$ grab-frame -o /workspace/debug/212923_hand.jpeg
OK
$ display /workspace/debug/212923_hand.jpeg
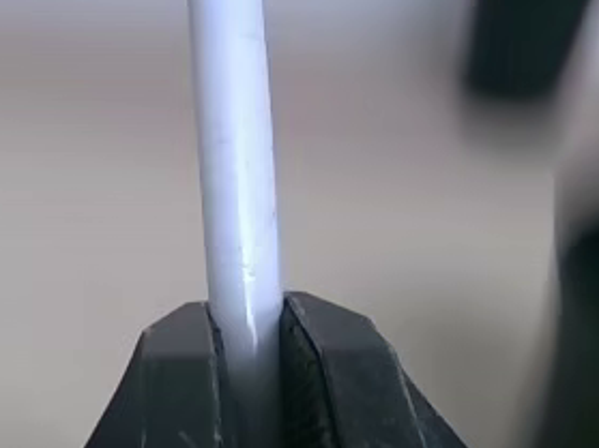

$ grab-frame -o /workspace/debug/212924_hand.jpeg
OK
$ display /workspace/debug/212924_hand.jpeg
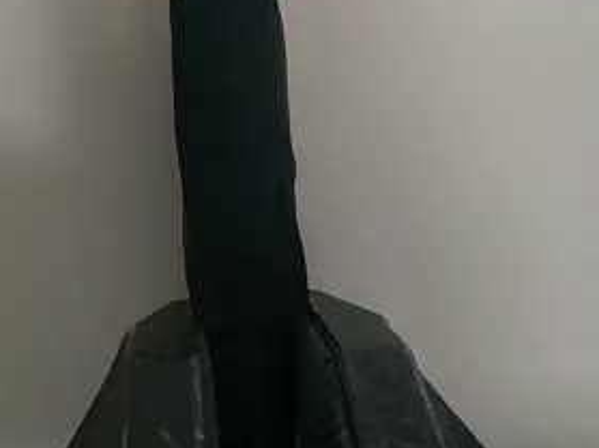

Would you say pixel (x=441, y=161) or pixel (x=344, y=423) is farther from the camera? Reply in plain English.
Out of pixel (x=441, y=161) and pixel (x=344, y=423), the one further from the camera is pixel (x=441, y=161).
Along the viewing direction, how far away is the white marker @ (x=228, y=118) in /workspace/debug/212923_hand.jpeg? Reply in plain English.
From the lens, the white marker @ (x=228, y=118) in /workspace/debug/212923_hand.jpeg is about 3.8 inches away.
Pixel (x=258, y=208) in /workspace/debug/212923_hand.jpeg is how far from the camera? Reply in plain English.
The distance between the camera and pixel (x=258, y=208) in /workspace/debug/212923_hand.jpeg comes out to 3.8 inches.
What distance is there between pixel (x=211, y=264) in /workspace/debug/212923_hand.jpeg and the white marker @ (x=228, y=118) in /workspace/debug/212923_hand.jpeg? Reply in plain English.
A string stretched from pixel (x=211, y=264) in /workspace/debug/212923_hand.jpeg to the white marker @ (x=228, y=118) in /workspace/debug/212923_hand.jpeg would measure 0.7 inches.
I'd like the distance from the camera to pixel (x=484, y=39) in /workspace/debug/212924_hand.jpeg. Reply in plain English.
From the lens, pixel (x=484, y=39) in /workspace/debug/212924_hand.jpeg is about 4.3 inches away.
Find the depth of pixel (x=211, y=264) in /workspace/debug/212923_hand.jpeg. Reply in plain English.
Pixel (x=211, y=264) in /workspace/debug/212923_hand.jpeg has a depth from the camera of 3.8 inches.
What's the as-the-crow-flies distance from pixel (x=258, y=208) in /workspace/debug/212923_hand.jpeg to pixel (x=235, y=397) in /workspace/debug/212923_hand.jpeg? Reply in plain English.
Between pixel (x=258, y=208) in /workspace/debug/212923_hand.jpeg and pixel (x=235, y=397) in /workspace/debug/212923_hand.jpeg, the distance is 0.8 inches.
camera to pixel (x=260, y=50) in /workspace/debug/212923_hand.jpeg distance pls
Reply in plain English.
In camera coordinates, pixel (x=260, y=50) in /workspace/debug/212923_hand.jpeg has a depth of 4.0 inches.
